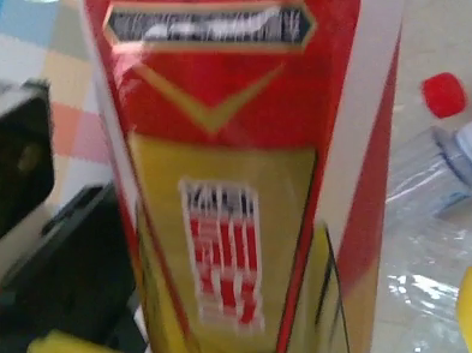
**Question:** Would the right arm have the shorter reach to the bottle near (441, 169), if arms stood at the photo's left and right edges?
**Answer:** yes

**Question:** Turn this picture through a full turn: is the red cap near (443, 94) then on the left or right of it?
**Answer:** right

**Question:** Which side of the photo is the bottle near (441, 169) on, left or right?
**Answer:** right

**Question:** With image rows numbered from the top starting at zero, is the row number of the bottle near (441, 169) larger than that of the red cap near (443, 94)?
**Answer:** yes

**Question:** Working up from the photo's lower edge, would the red cap near (443, 94) be met sooner than the bottle near (441, 169)?
**Answer:** no

